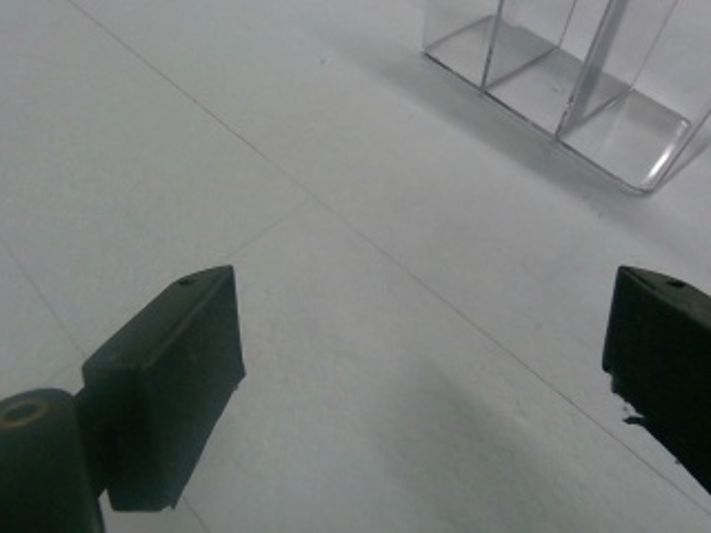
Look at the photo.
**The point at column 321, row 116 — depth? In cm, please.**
21.4 cm

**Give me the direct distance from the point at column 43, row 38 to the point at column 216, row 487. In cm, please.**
24.1 cm

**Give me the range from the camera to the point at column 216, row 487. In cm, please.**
13.2 cm

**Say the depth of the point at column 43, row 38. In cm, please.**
24.8 cm

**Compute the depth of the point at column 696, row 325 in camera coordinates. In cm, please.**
7.1 cm

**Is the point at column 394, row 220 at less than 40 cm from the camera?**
Yes

